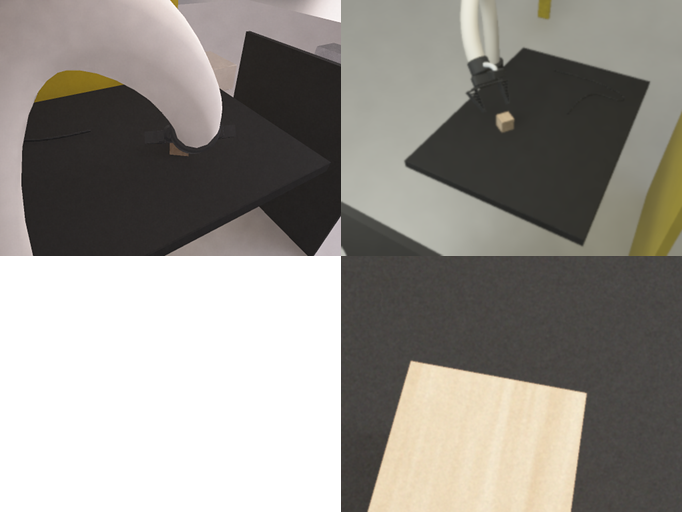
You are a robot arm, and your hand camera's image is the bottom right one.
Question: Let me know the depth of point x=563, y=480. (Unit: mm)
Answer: approx. 127 mm

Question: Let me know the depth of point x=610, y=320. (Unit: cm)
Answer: approx. 19.6 cm

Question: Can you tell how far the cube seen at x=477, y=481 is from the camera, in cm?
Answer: approx. 12.6 cm

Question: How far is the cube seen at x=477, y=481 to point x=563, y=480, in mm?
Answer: approx. 19 mm

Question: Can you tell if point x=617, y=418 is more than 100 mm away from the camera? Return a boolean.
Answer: true

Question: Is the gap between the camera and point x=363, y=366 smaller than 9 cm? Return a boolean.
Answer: false

